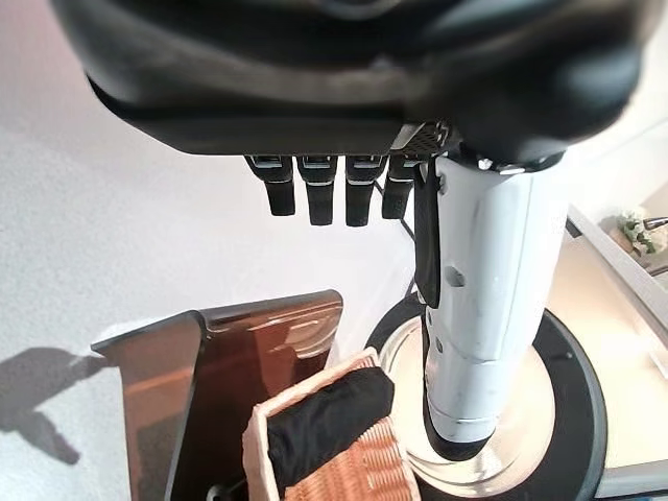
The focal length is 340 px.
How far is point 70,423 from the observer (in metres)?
0.463

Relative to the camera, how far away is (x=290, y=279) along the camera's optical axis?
90.8 cm

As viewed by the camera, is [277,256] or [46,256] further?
[277,256]

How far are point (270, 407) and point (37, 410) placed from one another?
36.1 cm

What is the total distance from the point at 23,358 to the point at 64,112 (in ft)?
1.457

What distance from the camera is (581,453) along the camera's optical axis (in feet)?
1.392

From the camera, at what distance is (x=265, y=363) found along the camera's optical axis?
0.418 meters

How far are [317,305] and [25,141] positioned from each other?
22.02 inches

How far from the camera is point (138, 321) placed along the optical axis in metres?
0.581

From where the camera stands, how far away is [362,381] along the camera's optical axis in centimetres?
43.1

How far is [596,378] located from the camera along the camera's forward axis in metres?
0.453

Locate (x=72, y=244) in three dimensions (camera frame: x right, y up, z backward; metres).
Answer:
(-0.444, 0.001, -0.550)

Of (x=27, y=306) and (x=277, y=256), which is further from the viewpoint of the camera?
(x=277, y=256)

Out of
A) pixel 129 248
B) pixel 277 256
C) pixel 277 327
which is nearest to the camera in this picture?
pixel 277 327

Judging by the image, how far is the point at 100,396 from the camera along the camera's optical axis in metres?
0.502

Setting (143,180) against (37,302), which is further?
(143,180)

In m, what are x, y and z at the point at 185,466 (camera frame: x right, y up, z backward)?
(-0.165, -0.228, -0.349)

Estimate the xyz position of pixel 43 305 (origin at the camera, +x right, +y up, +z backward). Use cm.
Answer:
(-43.9, -8.8, -49.0)

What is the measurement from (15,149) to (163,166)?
244 mm

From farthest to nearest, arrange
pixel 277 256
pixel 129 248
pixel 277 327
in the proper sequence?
pixel 277 256, pixel 129 248, pixel 277 327

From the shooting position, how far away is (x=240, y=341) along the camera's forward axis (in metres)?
0.378

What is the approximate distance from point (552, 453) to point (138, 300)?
0.679m

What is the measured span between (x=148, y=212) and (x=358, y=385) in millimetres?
538
